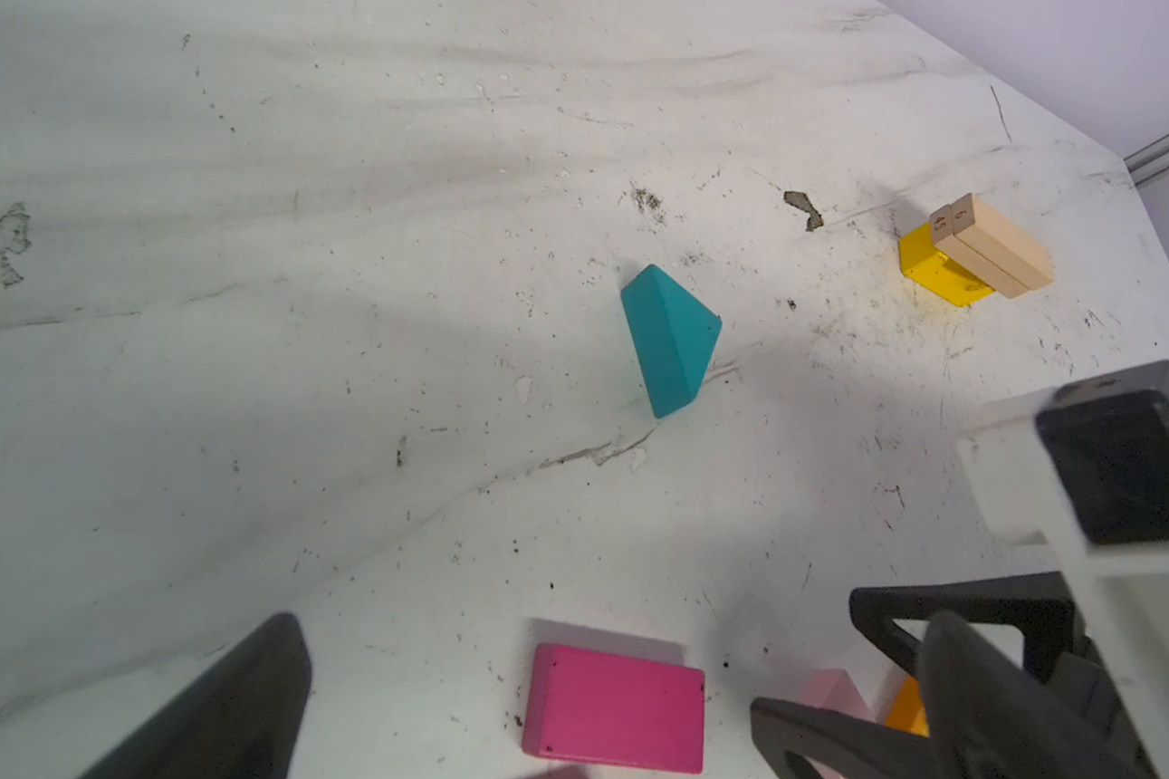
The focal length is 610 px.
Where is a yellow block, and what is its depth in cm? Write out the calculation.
Position in the image: (928, 264)
Opposite edges: (904, 237), (971, 304)
Size in the image = sqrt((971 - 904)**2 + (304 - 237)**2) = 95 px
True size ~ 6.5 cm
Distance = focal length * true size / size in the image = 610 * 6.5 / 95 = 41.7 cm
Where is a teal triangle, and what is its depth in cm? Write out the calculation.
Position in the image: (675, 328)
Opposite edges: (659, 269), (694, 396)
Size in the image = sqrt((694 - 659)**2 + (396 - 269)**2) = 132 px
True size ~ 5.3 cm
Distance = focal length * true size / size in the image = 610 * 5.3 / 132 = 24.5 cm
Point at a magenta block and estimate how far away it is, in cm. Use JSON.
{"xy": [614, 709], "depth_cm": 19.8}
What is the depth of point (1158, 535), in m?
0.131
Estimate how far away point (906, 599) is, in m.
0.229
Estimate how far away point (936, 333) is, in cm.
40.4
